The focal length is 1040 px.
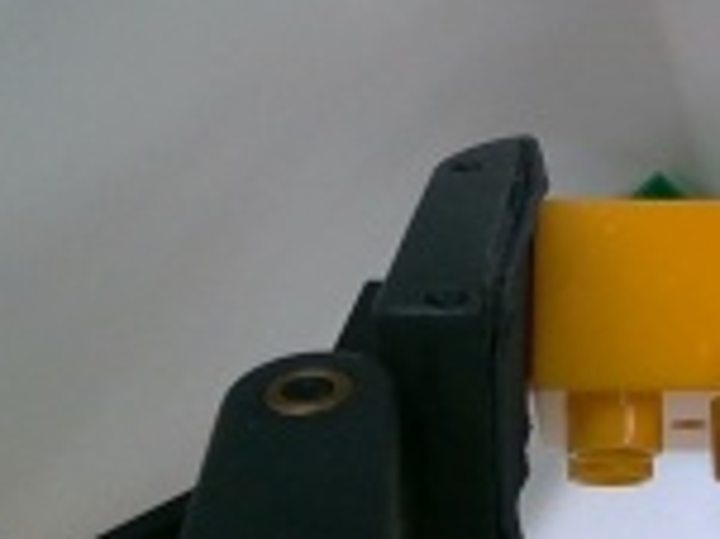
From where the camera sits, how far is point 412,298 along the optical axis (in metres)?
0.078

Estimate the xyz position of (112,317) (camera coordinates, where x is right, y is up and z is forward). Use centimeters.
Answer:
(-3.3, -0.6, 15.7)

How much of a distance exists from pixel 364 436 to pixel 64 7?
0.222 feet

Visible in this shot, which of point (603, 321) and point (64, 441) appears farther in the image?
point (64, 441)

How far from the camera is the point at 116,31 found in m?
0.124

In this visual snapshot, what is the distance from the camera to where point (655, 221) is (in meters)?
0.094

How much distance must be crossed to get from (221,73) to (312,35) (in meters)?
0.017

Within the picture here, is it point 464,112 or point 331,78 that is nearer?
point 331,78

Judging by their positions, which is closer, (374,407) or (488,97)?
(374,407)

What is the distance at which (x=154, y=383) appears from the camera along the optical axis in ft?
0.577

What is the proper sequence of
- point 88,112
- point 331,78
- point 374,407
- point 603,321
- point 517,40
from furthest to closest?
point 517,40, point 331,78, point 88,112, point 603,321, point 374,407

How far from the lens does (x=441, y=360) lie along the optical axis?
0.076 m

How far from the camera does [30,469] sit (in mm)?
162

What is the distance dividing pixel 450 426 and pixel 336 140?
10.4 cm

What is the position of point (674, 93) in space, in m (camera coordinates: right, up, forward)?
(0.061, 0.035, 0.195)

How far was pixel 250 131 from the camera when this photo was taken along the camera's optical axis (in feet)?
0.513

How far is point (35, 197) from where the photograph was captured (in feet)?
0.427

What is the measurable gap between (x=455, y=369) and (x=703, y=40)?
0.407 ft

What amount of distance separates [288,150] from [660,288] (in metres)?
0.086

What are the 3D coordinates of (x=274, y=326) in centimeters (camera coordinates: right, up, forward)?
(-1.4, -1.0, 19.6)

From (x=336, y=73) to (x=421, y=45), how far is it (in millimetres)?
19

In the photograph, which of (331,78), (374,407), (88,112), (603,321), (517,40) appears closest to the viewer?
(374,407)

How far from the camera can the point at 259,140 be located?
15.9cm
